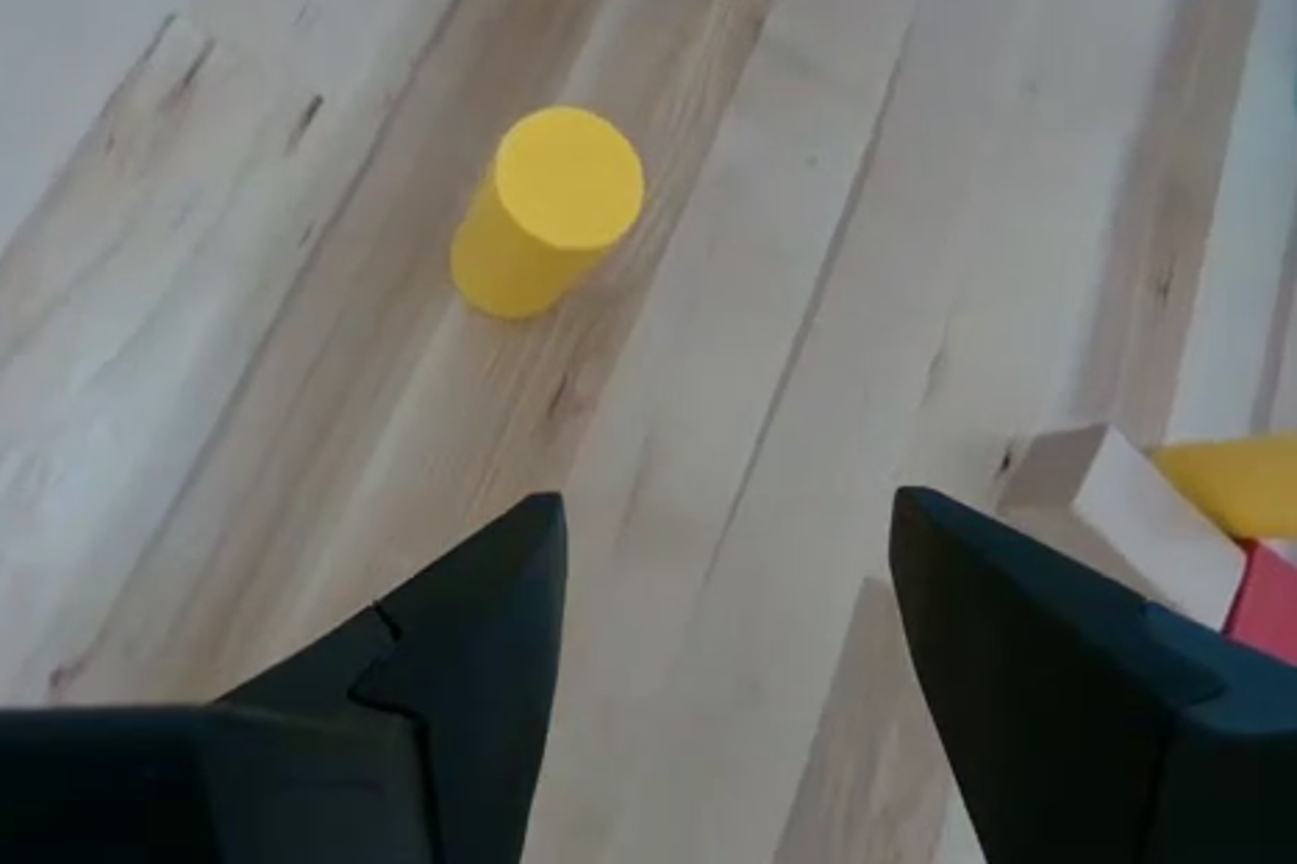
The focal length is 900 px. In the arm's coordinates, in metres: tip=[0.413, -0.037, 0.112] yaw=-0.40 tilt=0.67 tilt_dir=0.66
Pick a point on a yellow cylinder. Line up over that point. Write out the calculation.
Yellow cylinder: at (559, 195)
Where the gripper would land: (515, 559)
Error right in the picture ≈ -0.008 m (measured in the arm's xy plane; from this camera angle, the point appears right of the landing spot)
Error up in the picture ≈ 0.065 m
Picture right, in the arm's axes = (cos(yaw), sin(yaw)) = (cos(-0.40), sin(-0.40)) = (0.921, -0.389)
Picture up, in the arm's axes = (-sin(yaw), cos(yaw)) = (0.389, 0.921)
Move = error right * picture right + error up * picture up = -0.008 * (0.921, -0.389) + 0.065 * (0.389, 0.921) = (0.018, 0.063) m
Target = tip + move = (0.413, -0.037) + (0.018, 0.063) = (0.431, 0.026) m
Distance to move = sqrt(0.018^2 + 0.063^2) = 0.066 m
Lined up already (within 0.02 m)? 0.066 >= 0.02, so no
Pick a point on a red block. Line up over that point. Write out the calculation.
Red block: at (1276, 612)
Where the gripper would land: (515, 559)
Error right in the picture ≈ 0.212 m
Error up in the picture ≈ -0.016 m
Picture right, in the arm's axes = (cos(yaw), sin(yaw)) = (cos(-0.40), sin(-0.40)) = (0.921, -0.389)
Picture up, in the arm's axes = (-sin(yaw), cos(yaw)) = (0.389, 0.921)
Move = error right * picture right + error up * picture up = 0.212 * (0.921, -0.389) + (-0.016) * (0.389, 0.921) = (0.189, -0.097) m
Target = tip + move = (0.413, -0.037) + (0.189, -0.097) = (0.602, -0.134) m
Distance to move = sqrt(0.189^2 + (-0.097)^2) = 0.212 m
Lined up already (within 0.02 m)? 0.212 >= 0.02, so no
